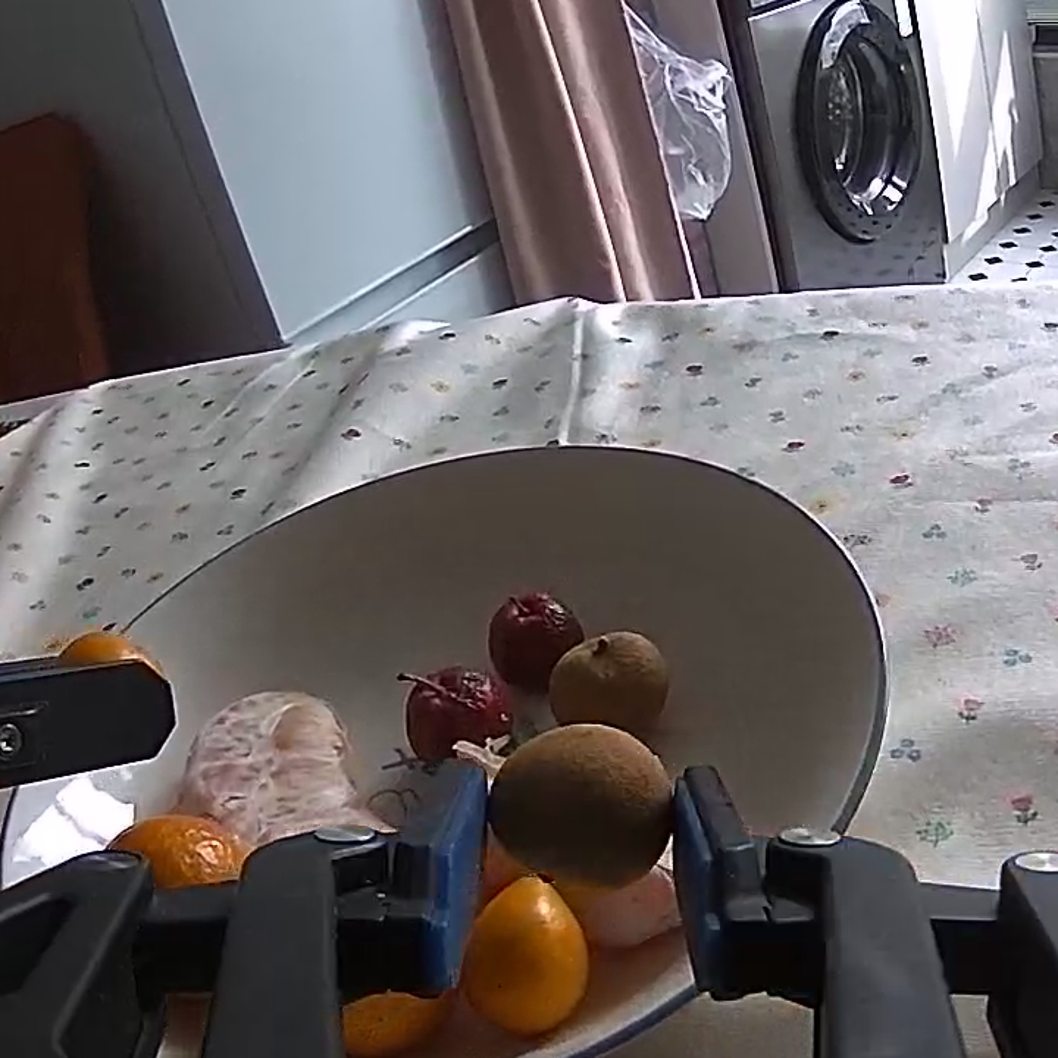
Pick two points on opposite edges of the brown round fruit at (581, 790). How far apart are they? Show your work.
Actual size ≈ 2.0 cm
Edge pixels: (581, 725), (581, 883)
Size in the image = 883 − 725 = 158 px
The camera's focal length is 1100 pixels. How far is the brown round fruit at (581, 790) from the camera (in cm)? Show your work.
Depth = focal length × actual size ÷ size in the image = 1100 × 2.0 ÷ 158 = 13.9 cm
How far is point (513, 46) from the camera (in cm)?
114.3
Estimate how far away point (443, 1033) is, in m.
0.182
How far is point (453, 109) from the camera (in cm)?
116.6
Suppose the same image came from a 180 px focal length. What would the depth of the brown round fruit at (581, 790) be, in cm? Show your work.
Depth = focal length × actual size ÷ size in the image = 180 × 2.0 ÷ 158 = 2.3 cm
